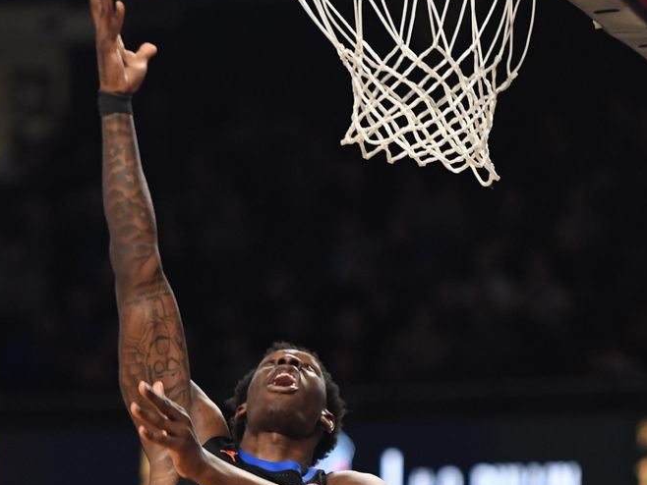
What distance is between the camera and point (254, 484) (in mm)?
7125

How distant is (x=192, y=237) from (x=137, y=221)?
482 inches

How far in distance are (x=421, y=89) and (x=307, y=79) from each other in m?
15.4

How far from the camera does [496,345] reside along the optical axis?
1714cm

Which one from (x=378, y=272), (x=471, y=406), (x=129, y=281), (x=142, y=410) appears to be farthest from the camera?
(x=378, y=272)

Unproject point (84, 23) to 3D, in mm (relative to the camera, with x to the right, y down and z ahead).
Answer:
(-1862, -1709, 25777)

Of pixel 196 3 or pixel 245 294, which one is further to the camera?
pixel 196 3

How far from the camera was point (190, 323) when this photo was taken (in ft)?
64.5

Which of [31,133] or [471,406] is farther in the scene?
[31,133]

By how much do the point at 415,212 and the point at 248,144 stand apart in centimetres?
301

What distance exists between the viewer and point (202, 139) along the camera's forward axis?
2343cm

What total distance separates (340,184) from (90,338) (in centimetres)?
253

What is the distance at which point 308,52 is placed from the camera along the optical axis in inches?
965

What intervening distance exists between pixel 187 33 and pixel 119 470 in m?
9.36

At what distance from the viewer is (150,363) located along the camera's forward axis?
27.9 ft

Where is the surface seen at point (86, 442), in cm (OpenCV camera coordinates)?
(-117, 98, 1627)

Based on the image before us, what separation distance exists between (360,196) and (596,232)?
90.2 inches

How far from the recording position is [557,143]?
67.7ft

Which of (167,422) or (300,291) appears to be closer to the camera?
(167,422)

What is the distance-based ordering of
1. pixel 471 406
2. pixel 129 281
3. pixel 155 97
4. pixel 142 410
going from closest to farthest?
pixel 142 410 → pixel 129 281 → pixel 471 406 → pixel 155 97

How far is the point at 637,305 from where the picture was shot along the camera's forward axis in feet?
60.2

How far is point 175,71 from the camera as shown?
24.9 meters

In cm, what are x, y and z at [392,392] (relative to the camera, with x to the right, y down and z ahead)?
(33, 71, 1579)
